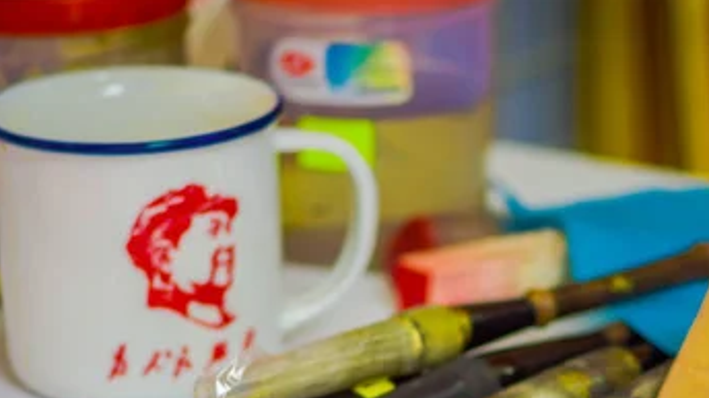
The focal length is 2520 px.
| the white enamel mug at (149, 227) grasp width | 4.1 inches. |
| camera range to the white enamel mug at (149, 227) | 27.3 inches. |
| the paint brush at (510, 318) depth (from camera) | 28.8 inches. |
